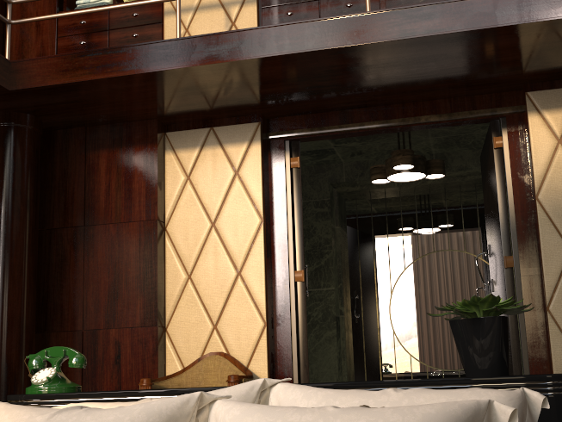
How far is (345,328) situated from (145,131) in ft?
7.59

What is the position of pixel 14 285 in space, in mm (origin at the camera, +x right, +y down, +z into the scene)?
(-1445, 404, 4180)

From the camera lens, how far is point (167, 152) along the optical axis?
458 cm

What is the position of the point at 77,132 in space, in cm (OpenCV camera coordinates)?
(-123, -47, 465)

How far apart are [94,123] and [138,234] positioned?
0.74 m

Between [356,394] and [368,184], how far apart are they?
4.45m

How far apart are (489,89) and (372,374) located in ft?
8.57

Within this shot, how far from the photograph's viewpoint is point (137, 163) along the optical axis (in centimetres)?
452

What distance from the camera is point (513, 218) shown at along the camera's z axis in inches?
163

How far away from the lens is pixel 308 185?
6.00 meters

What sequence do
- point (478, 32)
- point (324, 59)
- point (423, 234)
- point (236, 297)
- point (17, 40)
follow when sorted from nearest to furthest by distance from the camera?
1. point (478, 32)
2. point (324, 59)
3. point (236, 297)
4. point (17, 40)
5. point (423, 234)

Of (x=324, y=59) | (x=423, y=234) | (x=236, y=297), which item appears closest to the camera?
(x=324, y=59)

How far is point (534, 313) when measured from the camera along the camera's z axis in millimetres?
4007

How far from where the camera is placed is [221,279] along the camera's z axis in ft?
14.2

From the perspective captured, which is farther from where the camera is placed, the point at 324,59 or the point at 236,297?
the point at 236,297

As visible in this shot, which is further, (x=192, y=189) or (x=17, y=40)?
(x=17, y=40)

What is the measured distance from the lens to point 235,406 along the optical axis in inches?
51.6

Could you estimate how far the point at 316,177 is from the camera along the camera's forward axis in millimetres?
6000

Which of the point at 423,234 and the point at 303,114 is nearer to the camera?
the point at 303,114

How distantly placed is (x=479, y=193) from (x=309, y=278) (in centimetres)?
151

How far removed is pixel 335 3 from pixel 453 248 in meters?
2.30

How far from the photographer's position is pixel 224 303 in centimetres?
431

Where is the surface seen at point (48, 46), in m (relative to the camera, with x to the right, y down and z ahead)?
(-1.50, -1.06, 5.00)
